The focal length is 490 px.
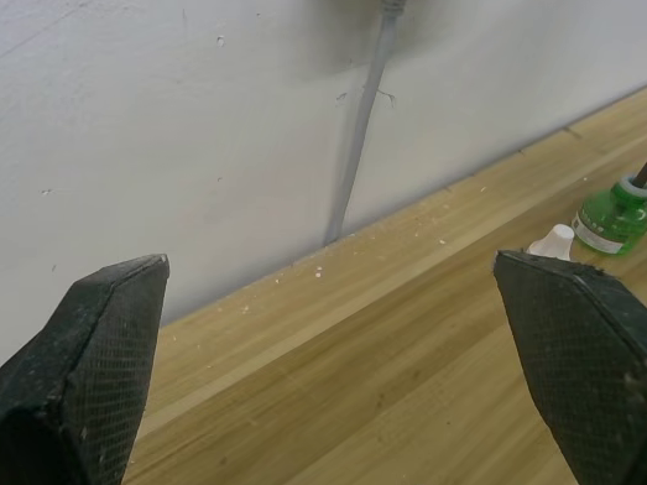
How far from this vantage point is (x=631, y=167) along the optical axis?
0.453 meters

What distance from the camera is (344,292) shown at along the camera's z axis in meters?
0.319

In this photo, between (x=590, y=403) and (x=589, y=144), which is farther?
(x=589, y=144)

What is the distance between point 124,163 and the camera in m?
0.217

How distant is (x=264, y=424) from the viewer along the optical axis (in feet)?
0.830

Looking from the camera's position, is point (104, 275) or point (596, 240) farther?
point (596, 240)

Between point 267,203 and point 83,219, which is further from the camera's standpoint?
point 267,203

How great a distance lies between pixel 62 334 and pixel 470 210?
35.8 cm

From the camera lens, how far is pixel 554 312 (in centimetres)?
8.3

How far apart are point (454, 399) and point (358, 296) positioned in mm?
84

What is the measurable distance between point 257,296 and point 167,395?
82 millimetres

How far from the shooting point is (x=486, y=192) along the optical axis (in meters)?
0.409

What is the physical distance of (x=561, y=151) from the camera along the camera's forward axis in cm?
46.4

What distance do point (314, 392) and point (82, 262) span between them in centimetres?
13.8

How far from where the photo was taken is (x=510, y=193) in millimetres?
410

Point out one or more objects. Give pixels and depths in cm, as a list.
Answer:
- small green bottle [615,214]: 35.3 cm

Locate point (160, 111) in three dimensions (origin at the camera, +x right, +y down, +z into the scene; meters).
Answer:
(-0.072, -0.058, 0.212)

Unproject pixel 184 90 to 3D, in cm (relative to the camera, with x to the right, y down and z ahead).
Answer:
(-6.1, -6.7, 21.3)
